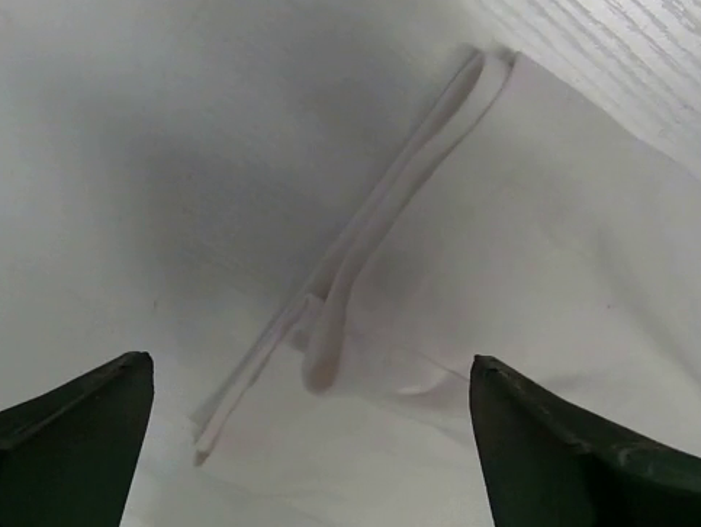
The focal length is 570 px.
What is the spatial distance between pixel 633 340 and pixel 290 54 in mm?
164

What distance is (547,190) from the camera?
19.7cm

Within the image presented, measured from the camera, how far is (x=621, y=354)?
0.737ft

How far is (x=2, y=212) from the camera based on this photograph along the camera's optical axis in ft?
0.736

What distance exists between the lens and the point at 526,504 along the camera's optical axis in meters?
0.104

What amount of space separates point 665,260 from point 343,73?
0.424ft

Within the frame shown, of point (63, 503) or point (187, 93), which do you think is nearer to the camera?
point (63, 503)

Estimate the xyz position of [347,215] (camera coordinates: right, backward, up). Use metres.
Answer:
(-0.001, -0.209, 0.017)

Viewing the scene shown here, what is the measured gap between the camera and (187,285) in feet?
0.758

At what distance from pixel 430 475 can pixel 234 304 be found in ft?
0.412

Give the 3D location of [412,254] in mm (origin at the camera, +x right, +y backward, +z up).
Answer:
(23, -214, 3)

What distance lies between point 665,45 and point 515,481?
13.7 cm

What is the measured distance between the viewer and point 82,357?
25.7 cm

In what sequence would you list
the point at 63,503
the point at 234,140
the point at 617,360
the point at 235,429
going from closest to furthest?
the point at 63,503
the point at 234,140
the point at 617,360
the point at 235,429

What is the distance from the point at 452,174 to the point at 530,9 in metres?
0.054

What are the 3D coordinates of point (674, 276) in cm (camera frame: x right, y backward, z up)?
(11.6, -20.7, -0.5)

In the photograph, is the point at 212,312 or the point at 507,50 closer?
the point at 507,50

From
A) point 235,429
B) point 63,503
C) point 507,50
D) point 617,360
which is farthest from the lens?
point 235,429

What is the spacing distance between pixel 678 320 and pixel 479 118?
10.9 centimetres

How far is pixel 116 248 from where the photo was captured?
227mm

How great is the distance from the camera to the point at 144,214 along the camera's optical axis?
0.218m

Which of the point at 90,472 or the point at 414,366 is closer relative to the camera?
the point at 90,472

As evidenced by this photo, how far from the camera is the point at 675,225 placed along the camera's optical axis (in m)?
0.198
